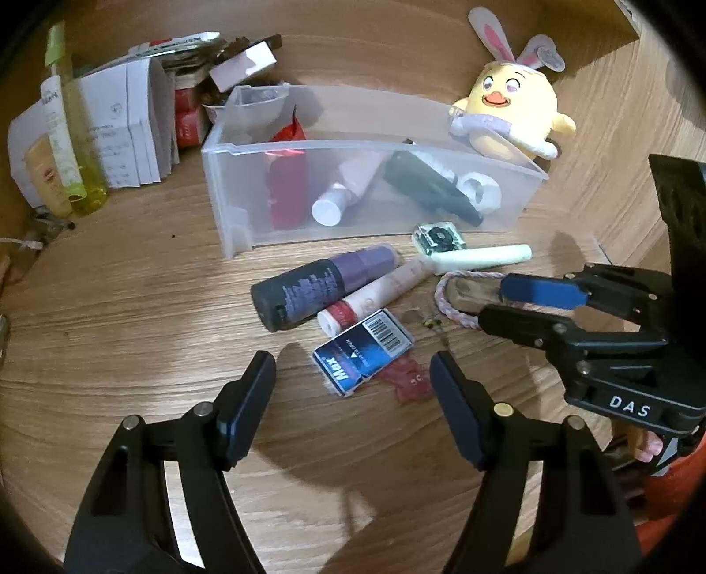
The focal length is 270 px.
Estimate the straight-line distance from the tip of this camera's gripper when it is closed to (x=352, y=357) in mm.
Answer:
1

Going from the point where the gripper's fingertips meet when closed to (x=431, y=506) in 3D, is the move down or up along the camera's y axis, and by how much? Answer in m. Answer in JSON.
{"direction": "down", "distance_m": 0.070}

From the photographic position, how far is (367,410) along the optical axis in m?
0.12

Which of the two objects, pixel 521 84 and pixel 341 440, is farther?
pixel 521 84

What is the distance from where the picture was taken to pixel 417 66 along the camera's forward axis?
0.31 metres

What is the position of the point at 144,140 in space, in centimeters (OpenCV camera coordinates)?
(-19.0, -13.3, 16.5)

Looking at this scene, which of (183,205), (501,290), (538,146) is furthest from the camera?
(538,146)

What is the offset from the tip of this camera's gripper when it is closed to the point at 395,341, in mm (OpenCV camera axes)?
(22, -6, 10)

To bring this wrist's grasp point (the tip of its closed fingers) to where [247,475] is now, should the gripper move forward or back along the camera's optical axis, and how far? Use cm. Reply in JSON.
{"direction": "back", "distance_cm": 3.7}

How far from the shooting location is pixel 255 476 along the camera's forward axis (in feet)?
0.31

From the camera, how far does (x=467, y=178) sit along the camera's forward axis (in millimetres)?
167

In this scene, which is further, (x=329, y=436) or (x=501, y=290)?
(x=501, y=290)

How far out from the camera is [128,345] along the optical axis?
11.6 cm

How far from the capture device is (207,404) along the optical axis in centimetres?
7.1

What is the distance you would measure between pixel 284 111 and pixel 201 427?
0.899 ft

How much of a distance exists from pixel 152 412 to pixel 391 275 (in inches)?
6.11

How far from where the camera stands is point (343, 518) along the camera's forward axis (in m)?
0.09

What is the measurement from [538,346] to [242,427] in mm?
129

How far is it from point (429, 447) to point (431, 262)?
11.4 centimetres

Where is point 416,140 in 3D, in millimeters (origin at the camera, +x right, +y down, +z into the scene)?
(79, -179, 294)

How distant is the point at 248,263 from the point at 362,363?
0.319 ft

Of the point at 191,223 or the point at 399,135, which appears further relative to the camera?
the point at 399,135

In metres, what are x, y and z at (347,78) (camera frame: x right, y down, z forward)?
(-0.009, -0.304, 0.313)

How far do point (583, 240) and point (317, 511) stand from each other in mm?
421

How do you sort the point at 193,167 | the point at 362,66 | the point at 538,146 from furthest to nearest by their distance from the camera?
the point at 362,66
the point at 538,146
the point at 193,167

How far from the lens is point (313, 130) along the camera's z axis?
0.26 metres

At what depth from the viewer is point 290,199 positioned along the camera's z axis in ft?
0.49
